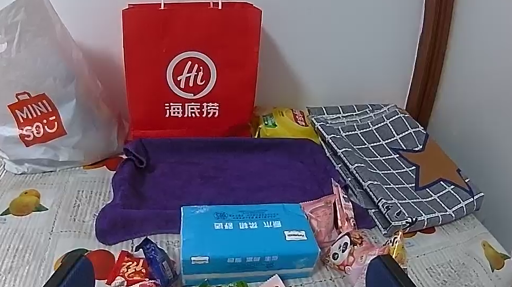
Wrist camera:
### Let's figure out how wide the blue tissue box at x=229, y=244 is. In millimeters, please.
92

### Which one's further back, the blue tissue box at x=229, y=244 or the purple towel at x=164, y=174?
purple towel

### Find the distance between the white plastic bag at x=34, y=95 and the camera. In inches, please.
17.6

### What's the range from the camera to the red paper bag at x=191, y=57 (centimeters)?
52.1

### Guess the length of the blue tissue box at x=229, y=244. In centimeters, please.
15.1

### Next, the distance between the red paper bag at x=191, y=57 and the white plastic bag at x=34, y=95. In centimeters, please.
26.6

